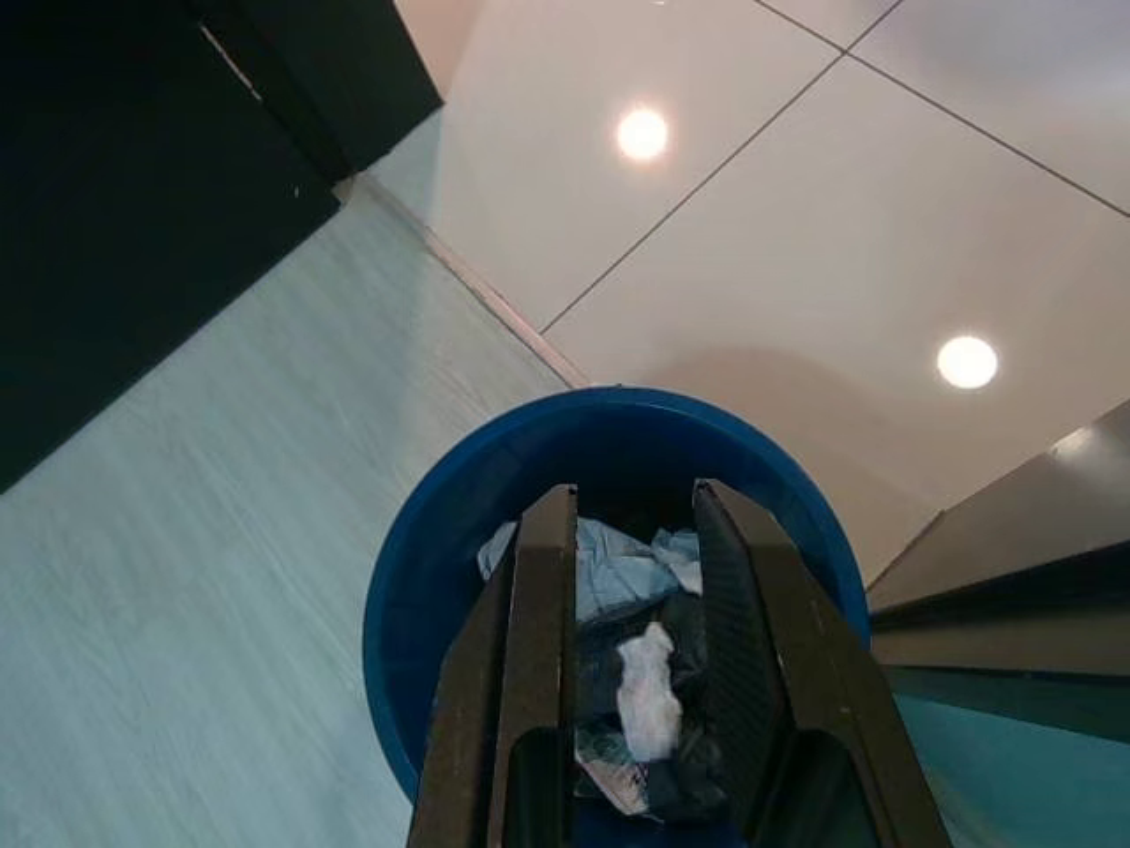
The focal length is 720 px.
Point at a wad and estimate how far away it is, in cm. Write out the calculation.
Position in the image: (645, 688)
Edges: (638, 637), (657, 761)
Size in pixels = √((657 − 638)² + (761 − 637)²) = 125 px
Physical size ≈ 7.3 cm
Distance from the camera = focal length × physical size ÷ size in pixels = 720 × 7.3 ÷ 125 = 42.0 cm
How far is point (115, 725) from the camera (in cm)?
77.2
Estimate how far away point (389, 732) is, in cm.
40.5
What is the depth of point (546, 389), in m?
0.789
